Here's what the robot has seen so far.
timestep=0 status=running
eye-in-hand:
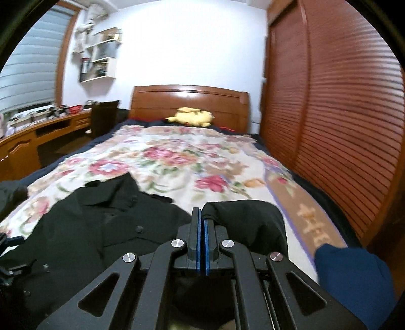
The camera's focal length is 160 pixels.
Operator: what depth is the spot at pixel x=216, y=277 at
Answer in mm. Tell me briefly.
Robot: Somewhere near 65 mm.
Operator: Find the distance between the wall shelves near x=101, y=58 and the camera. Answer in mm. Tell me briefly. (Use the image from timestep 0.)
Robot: It's roughly 1319 mm from the lens.
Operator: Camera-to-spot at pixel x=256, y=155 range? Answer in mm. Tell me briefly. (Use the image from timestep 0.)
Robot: Close to 866 mm.
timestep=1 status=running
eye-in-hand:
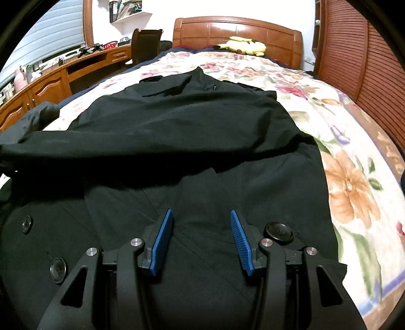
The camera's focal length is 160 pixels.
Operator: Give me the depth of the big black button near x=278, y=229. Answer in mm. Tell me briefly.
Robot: About 96 mm.
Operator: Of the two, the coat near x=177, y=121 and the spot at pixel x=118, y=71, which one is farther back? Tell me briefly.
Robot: Farther: the spot at pixel x=118, y=71
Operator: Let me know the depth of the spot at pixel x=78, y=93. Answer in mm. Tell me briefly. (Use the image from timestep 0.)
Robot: The spot at pixel x=78, y=93 sits about 1448 mm away.
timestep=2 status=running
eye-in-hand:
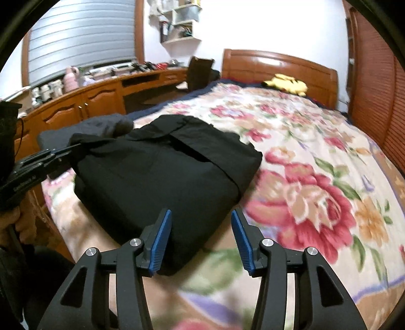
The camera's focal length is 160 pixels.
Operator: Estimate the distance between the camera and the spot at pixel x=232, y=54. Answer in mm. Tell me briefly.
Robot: Its depth is about 1402 mm.
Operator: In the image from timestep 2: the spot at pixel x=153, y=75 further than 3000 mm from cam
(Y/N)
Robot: N
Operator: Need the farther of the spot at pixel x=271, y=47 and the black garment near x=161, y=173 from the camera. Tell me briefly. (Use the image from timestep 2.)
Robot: The spot at pixel x=271, y=47 is the more distant one.
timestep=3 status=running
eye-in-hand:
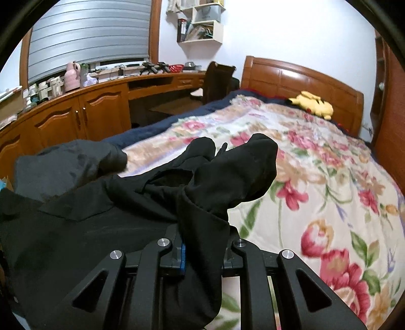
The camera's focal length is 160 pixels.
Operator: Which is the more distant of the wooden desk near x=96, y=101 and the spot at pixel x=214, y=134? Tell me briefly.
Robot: That's the wooden desk near x=96, y=101.
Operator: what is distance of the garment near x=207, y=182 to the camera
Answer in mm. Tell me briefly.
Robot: The garment near x=207, y=182 sits about 102 mm away.
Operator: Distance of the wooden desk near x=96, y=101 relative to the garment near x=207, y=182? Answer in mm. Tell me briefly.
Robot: Roughly 1061 mm in a straight line.
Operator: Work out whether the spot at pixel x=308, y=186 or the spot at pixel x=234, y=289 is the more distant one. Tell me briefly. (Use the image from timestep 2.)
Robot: The spot at pixel x=308, y=186 is further away.
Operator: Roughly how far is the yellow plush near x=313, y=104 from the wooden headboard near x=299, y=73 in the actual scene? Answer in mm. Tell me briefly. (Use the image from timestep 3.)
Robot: Roughly 380 mm.
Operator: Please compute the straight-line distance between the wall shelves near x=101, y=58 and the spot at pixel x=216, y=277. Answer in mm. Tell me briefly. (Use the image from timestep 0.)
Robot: 2339 mm or so.
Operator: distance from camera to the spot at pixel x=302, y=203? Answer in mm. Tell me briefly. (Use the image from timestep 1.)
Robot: Approximately 124 mm.
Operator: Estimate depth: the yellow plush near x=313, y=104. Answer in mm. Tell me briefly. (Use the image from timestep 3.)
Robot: The yellow plush near x=313, y=104 sits about 969 mm away.
